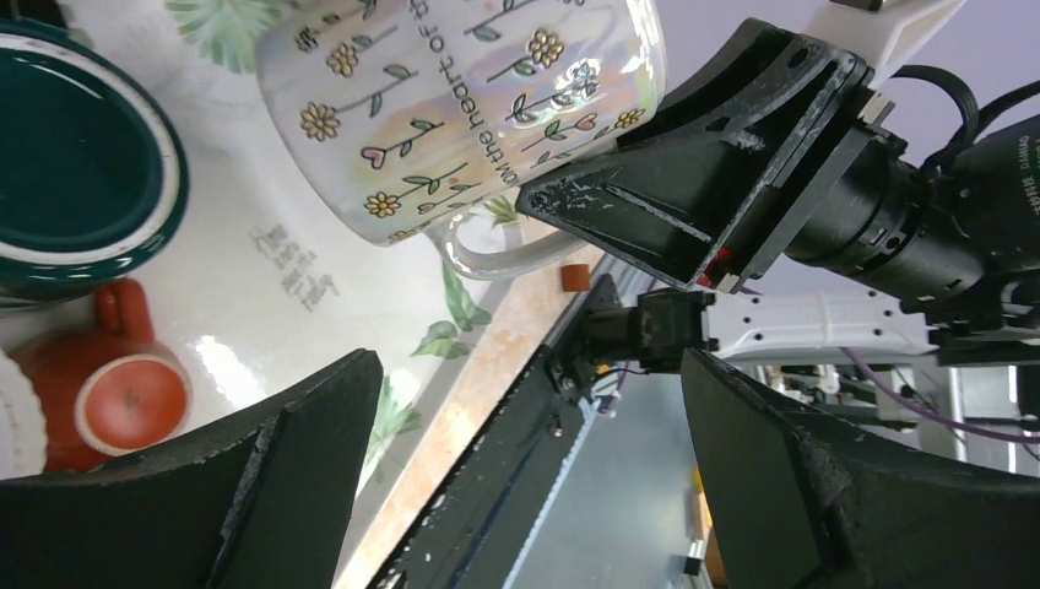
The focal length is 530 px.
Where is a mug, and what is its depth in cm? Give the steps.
Location: (438, 98)
Opposite edges: (283, 139), (615, 139)
Span in pixels = 615 − 283 = 332 px
True span ≈ 10.6 cm
Distance from the camera = focal length × true span ÷ span in pixels = 530 × 10.6 ÷ 332 = 16.9 cm
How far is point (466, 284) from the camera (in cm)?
45.4
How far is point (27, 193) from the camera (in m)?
0.15
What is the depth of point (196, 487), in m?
0.07
